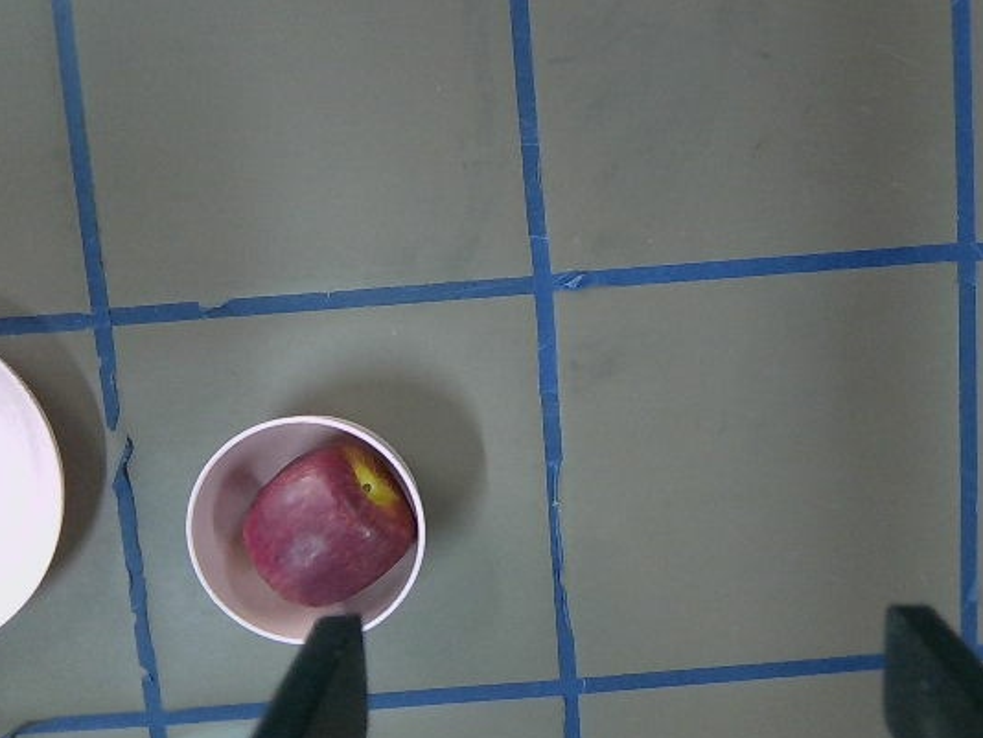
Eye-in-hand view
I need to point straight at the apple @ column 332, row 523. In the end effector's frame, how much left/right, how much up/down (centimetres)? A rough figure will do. It's 12 centimetres to the left and 6 centimetres down.
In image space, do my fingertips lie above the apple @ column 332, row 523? No.
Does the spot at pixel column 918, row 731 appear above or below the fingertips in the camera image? The spot at pixel column 918, row 731 appears below the fingertips in the camera image.
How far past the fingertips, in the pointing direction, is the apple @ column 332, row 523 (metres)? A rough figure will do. 0.24 metres or so.
